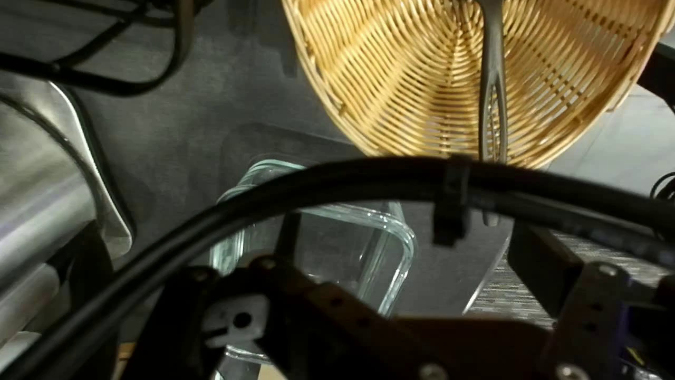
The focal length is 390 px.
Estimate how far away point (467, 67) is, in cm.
22.6
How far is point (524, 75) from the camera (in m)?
0.210
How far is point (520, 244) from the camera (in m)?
0.151
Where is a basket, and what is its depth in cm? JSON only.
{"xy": [400, 101], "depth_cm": 21.9}
